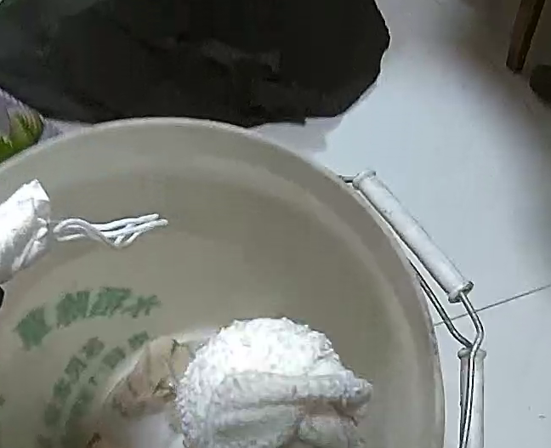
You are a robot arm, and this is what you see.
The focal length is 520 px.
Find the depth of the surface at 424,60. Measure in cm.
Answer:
It's about 109.5 centimetres away.
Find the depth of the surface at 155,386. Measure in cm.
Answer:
It's about 34.8 centimetres away.
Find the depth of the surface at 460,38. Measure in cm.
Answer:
It's about 113.8 centimetres away.
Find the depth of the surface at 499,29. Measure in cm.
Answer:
It's about 115.7 centimetres away.
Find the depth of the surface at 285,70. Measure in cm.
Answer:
It's about 96.0 centimetres away.
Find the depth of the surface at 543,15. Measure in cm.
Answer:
It's about 119.0 centimetres away.
